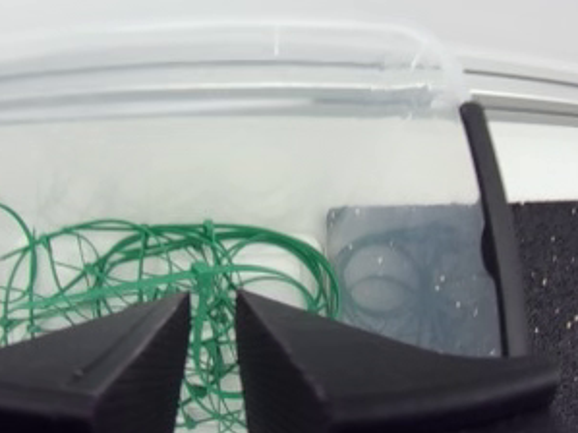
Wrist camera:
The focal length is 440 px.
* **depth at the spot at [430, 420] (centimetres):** 4.2
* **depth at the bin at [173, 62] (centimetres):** 31.8
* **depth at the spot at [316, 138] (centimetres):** 34.4
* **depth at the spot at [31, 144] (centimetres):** 31.7
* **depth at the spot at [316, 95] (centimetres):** 32.9
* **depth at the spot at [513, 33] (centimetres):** 32.3
